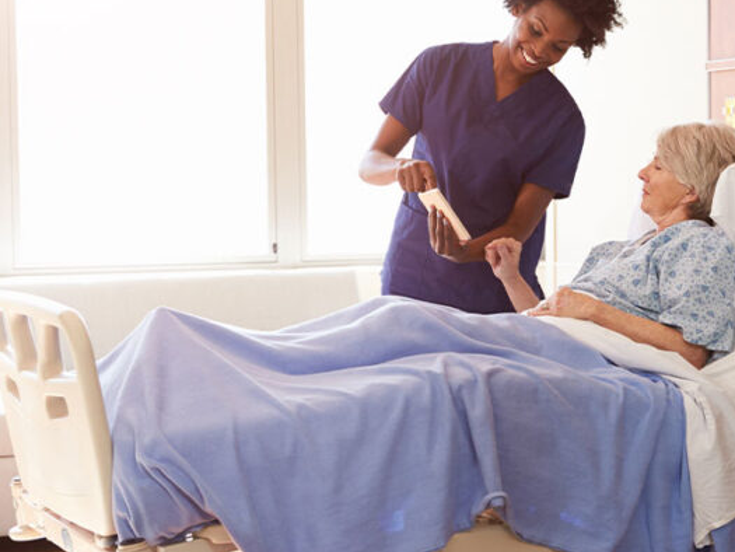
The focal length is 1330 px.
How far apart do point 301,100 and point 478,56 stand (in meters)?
2.12

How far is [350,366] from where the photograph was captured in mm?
2280

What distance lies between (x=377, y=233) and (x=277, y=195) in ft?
1.42

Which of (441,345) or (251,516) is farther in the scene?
(441,345)

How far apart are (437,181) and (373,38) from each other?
2247mm

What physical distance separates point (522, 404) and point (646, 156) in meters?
2.52

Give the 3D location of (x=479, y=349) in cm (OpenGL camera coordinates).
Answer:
(19, -13, -231)

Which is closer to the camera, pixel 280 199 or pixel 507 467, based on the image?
pixel 507 467

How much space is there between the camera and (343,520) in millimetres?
2004

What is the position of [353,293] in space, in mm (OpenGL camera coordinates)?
(-49, -62, -4774)

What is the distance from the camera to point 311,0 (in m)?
5.11

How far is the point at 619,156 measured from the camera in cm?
465

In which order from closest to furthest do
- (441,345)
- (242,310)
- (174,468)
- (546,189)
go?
1. (174,468)
2. (441,345)
3. (546,189)
4. (242,310)

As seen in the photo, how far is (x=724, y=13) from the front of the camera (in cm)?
394

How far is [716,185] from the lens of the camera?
263 centimetres

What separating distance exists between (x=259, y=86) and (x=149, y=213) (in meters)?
0.63

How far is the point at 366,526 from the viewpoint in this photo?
2.02 metres

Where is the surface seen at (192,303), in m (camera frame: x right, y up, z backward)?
(-0.59, -0.09, -4.58)

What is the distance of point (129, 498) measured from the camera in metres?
1.99

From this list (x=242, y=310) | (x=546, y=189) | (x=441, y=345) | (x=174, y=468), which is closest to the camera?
(x=174, y=468)

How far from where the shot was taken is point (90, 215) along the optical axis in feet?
16.1

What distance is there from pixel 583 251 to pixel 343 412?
9.91ft

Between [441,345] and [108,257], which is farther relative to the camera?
[108,257]
